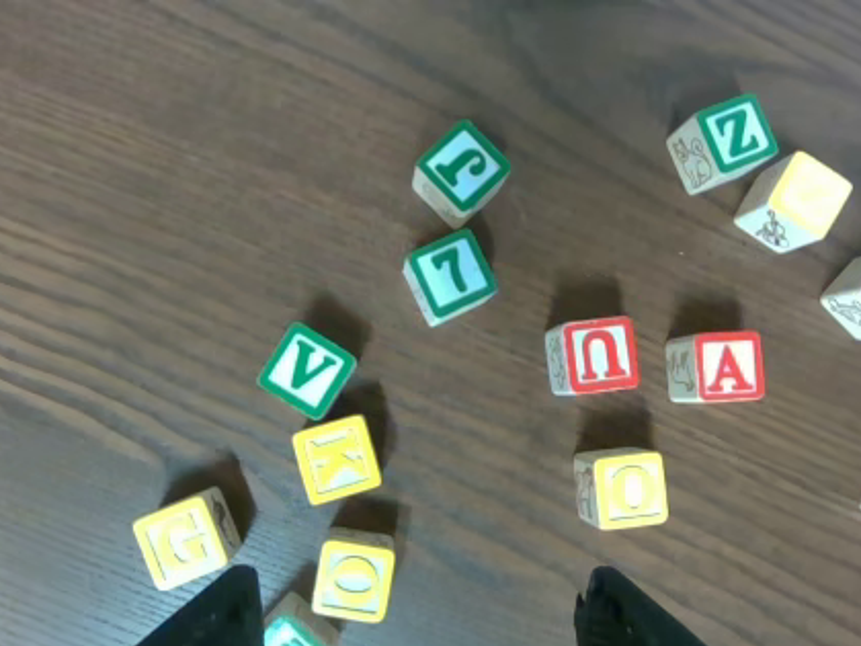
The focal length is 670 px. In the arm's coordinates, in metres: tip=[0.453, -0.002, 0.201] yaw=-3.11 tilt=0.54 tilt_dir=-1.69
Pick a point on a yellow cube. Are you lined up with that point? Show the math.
Yellow cube: pixel (333, 448)
Spot straight below the gripper: (373, 486)
Gap right in the picture ≈ -0.017 m
Gap up in the picture ≈ 0.016 m
Picture right, in the arm's axes = (cos(yaw), sin(yaw)) = (cos(-3.11), sin(-3.11)) = (-1.000, -0.032)
Picture up, in the arm's axes = (-sin(yaw), cos(yaw)) = (0.032, -1.000)
Move = gap right × picture right + gap up × picture up = -0.017 × (-1.000, -0.032) + 0.016 × (0.032, -1.000) = (0.018, -0.015) m
New position = tip + move = (0.453, -0.002) + (0.018, -0.015) = (0.471, -0.017) m
Length of the move = √(0.018² + (-0.015)²) = 0.023 m
Lined up (within 0.02 m)? 0.023 ≥ 0.02, so no
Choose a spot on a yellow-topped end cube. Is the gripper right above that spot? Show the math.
Yellow-topped end cube: pixel (355, 571)
Spot straight below the gripper: (373, 486)
Gap right in the picture ≈ -0.007 m
Gap up in the picture ≈ -0.034 m
Picture right, in the arm's axes = (cos(yaw), sin(yaw)) = (cos(-3.11), sin(-3.11)) = (-1.000, -0.032)
Picture up, in the arm's axes = (-sin(yaw), cos(yaw)) = (0.032, -1.000)
Move = gap right × picture right + gap up × picture up = -0.007 × (-1.000, -0.032) + (-0.034) × (0.032, -1.000) = (0.006, 0.034) m
New position = tip + move = (0.453, -0.002) + (0.006, 0.034) = (0.459, 0.032) m
Length of the move = √(0.006² + 0.034²) = 0.035 m
Lined up (within 0.02 m)? 0.035 ≥ 0.02, so no
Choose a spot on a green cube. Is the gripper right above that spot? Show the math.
Green cube: pixel (310, 368)
Spot straight below the gripper: (373, 486)
Gap right in the picture ≈ -0.027 m
Gap up in the picture ≈ 0.047 m
Picture right, in the arm's axes = (cos(yaw), sin(yaw)) = (cos(-3.11), sin(-3.11)) = (-1.000, -0.032)
Picture up, in the arm's axes = (-sin(yaw), cos(yaw)) = (0.032, -1.000)
Move = gap right × picture right + gap up × picture up = -0.027 × (-1.000, -0.032) + 0.047 × (0.032, -1.000) = (0.029, -0.046) m
New position = tip + move = (0.453, -0.002) + (0.029, -0.046) = (0.482, -0.048) m
Length of the move = √(0.029² + (-0.046)²) = 0.054 m
Lined up (within 0.02 m)? 0.054 ≥ 0.02, so no
